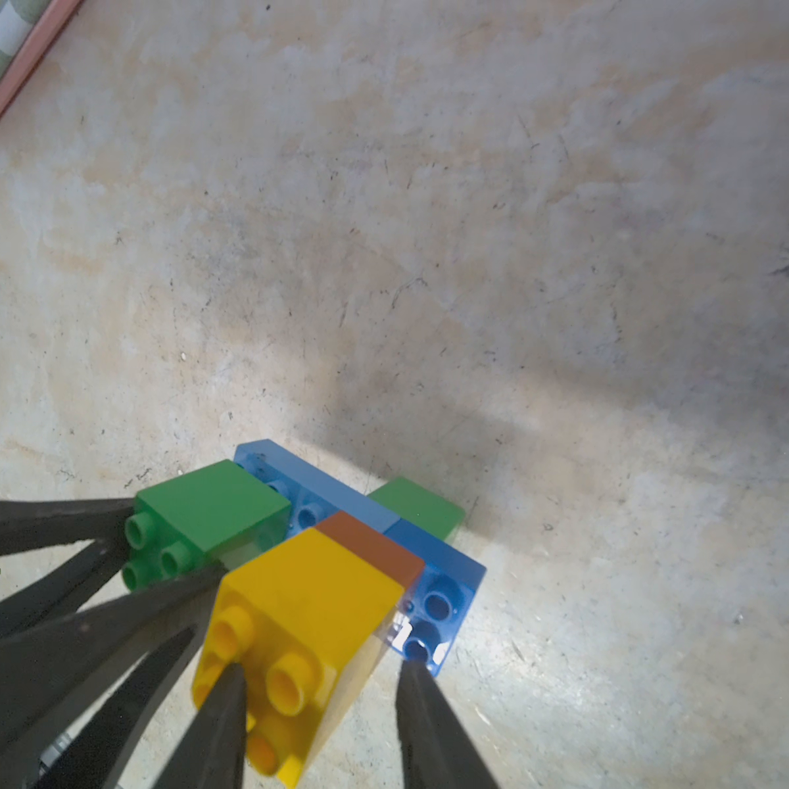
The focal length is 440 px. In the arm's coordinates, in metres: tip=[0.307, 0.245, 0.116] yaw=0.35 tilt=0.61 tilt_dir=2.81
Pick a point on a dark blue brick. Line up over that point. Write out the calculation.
Dark blue brick: pixel (444, 567)
Where the gripper would land: (332, 671)
Gap right in the picture ~ 0.013 m
Gap up in the picture ~ 0.008 m
Picture right, in the arm's axes = (cos(yaw), sin(yaw)) = (cos(0.35), sin(0.35)) = (0.939, 0.343)
Picture up, in the arm's axes = (-sin(yaw), cos(yaw)) = (-0.343, 0.939)
Move = gap right * picture right + gap up * picture up = 0.013 * (0.939, 0.343) + 0.008 * (-0.343, 0.939) = (0.009, 0.012) m
New position = tip + move = (0.307, 0.245) + (0.009, 0.012) = (0.316, 0.257) m
Distance to move = sqrt(0.009**2 + 0.012**2) = 0.015 m
Already lined up (within 0.02 m)? 0.015 < 0.02, so yes
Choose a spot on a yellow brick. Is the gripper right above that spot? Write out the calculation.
Yellow brick: pixel (307, 588)
Where the gripper would land: (332, 671)
Gap right in the picture ~ -0.005 m
Gap up in the picture ~ 0.018 m
Picture right, in the arm's axes = (cos(yaw), sin(yaw)) = (cos(0.35), sin(0.35)) = (0.939, 0.343)
Picture up, in the arm's axes = (-sin(yaw), cos(yaw)) = (-0.343, 0.939)
Move = gap right * picture right + gap up * picture up = -0.005 * (0.939, 0.343) + 0.018 * (-0.343, 0.939) = (-0.011, 0.015) m
New position = tip + move = (0.307, 0.245) + (-0.011, 0.015) = (0.296, 0.260) m
Distance to move = sqrt((-0.011)**2 + 0.015**2) = 0.019 m
Lined up (within 0.02 m)? 0.019 < 0.02, so yes
